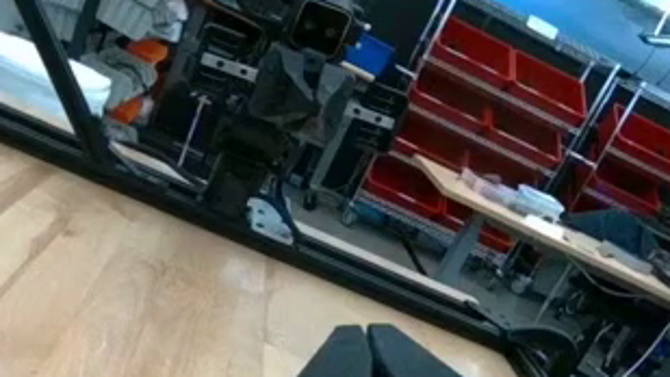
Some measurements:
In the real scene, pixel (614, 250) and pixel (636, 358) are separated by 0.72 m, point to point.
The camera sees pixel (634, 68) at a depth of 5.26 m.
Comparing pixel (70, 74) and pixel (467, 89), the more distant object is pixel (467, 89).
